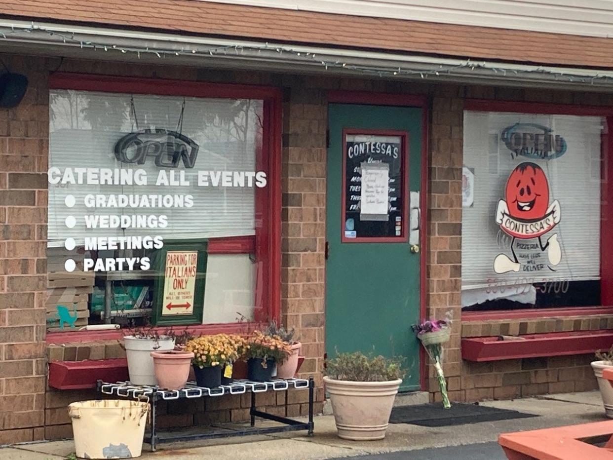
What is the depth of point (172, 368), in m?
8.500
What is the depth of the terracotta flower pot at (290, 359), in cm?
923.4
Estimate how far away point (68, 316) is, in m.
9.164
